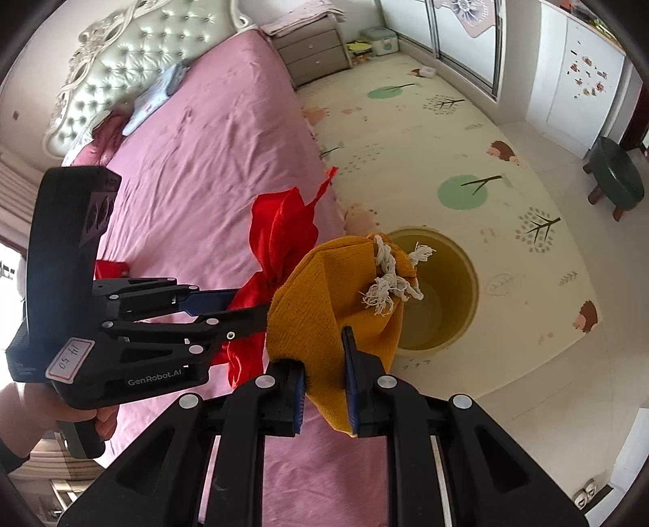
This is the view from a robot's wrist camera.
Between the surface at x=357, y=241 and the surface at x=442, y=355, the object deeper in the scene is the surface at x=442, y=355.
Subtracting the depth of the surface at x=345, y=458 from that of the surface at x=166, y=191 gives 284 millimetres.
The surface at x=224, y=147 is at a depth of 472 millimetres.
